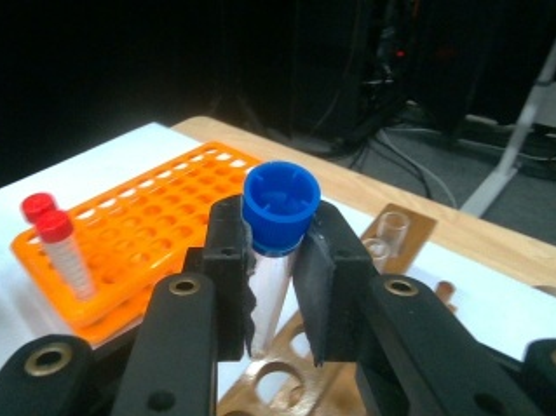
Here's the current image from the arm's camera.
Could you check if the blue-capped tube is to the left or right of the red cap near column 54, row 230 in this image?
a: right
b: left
a
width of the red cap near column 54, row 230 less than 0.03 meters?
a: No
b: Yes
b
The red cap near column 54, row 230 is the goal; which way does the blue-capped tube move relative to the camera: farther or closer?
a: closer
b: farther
b
